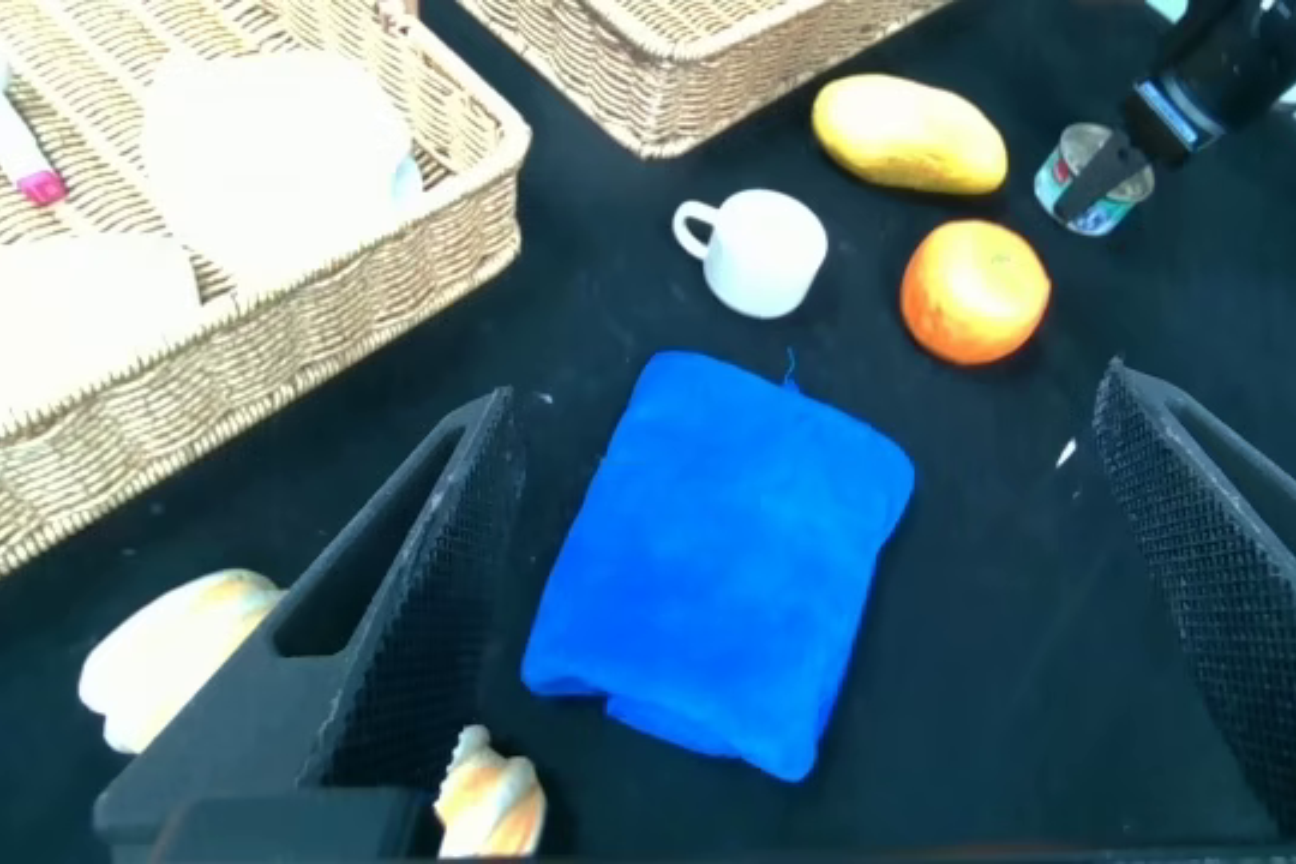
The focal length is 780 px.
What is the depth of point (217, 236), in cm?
31.4
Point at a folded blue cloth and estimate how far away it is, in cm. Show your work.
Location: (723, 558)
Edges: (585, 495), (867, 598)
Span in the image = √((867 − 585)² + (598 − 495)²) = 300 px
True span ≈ 11.7 cm
Depth = focal length × true span ÷ span in the image = 780 × 11.7 ÷ 300 = 30.4 cm
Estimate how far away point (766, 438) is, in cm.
31.9
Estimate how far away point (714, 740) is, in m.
0.252
